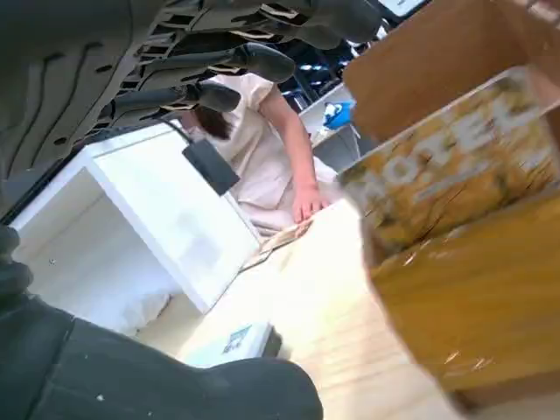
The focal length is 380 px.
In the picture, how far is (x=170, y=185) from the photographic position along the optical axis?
1.715ft

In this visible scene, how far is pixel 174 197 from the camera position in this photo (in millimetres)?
520

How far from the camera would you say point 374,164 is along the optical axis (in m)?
0.11

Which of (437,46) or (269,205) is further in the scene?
(269,205)

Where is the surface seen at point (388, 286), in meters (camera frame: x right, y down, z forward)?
(0.037, 0.026, 0.127)

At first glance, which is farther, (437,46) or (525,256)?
(437,46)

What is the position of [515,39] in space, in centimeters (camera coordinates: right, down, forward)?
(13.2, -9.6, 20.8)

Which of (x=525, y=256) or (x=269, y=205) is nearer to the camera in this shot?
(x=525, y=256)

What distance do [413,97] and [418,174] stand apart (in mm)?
152

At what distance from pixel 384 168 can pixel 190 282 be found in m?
0.40

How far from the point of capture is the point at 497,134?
100 mm

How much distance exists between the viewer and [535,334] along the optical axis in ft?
0.40

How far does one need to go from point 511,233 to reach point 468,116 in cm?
3.8

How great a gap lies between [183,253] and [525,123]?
436 mm

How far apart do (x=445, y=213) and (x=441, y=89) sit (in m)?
0.15

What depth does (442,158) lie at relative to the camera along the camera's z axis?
106mm

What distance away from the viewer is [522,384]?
131 millimetres

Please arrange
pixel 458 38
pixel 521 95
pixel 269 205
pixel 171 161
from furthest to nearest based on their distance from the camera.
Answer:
pixel 269 205, pixel 171 161, pixel 458 38, pixel 521 95

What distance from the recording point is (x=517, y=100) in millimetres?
94

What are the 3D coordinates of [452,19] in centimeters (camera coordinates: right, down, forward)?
(10.2, -11.2, 21.9)

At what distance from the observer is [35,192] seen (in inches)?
18.82

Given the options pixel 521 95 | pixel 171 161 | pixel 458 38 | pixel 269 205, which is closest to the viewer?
pixel 521 95

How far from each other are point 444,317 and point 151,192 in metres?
0.43
